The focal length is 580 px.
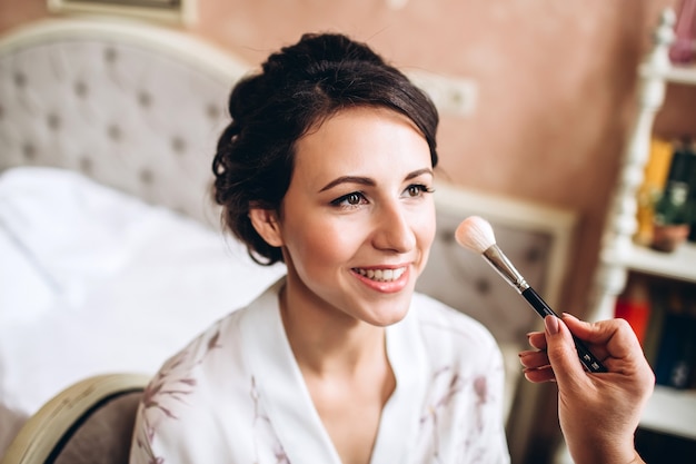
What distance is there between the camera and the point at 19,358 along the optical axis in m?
1.32

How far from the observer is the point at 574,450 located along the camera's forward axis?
2.07ft

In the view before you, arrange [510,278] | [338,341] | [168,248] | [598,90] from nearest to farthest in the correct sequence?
1. [510,278]
2. [338,341]
3. [598,90]
4. [168,248]

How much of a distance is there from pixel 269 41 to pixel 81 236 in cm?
84

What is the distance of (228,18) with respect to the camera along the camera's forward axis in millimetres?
1854

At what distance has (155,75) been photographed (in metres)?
1.93

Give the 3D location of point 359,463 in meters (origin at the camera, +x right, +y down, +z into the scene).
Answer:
(0.02, 0.33, 0.82)

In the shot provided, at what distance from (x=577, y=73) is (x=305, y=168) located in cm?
108

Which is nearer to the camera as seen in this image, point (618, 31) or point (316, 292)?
point (316, 292)

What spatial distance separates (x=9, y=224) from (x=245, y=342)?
128 centimetres

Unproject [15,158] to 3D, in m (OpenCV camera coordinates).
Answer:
(-1.29, -0.28, 2.22)

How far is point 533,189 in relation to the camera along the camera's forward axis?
1642mm

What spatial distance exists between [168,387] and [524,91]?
123 centimetres

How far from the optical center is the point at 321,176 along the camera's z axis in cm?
70

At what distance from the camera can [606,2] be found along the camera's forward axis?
144 cm

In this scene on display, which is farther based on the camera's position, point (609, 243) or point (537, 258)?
point (537, 258)

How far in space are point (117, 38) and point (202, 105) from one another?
38 cm

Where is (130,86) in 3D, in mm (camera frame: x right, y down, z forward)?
(-745, -499, 1972)

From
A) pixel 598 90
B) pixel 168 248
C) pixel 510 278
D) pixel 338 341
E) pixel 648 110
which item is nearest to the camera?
pixel 510 278

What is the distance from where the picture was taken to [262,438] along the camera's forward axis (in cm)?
77

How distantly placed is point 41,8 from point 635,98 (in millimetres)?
2018

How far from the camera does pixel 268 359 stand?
0.81 m

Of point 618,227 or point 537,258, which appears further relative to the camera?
point 537,258
